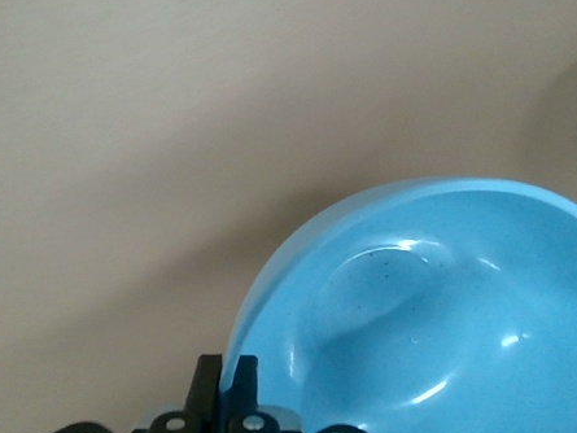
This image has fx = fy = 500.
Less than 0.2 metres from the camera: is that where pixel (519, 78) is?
No
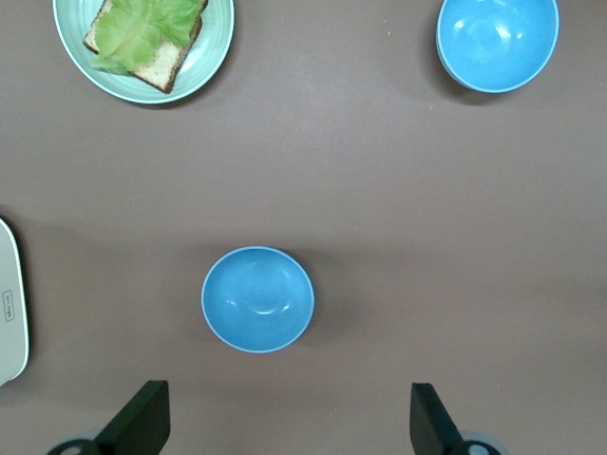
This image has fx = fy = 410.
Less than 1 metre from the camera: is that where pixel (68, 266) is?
Yes
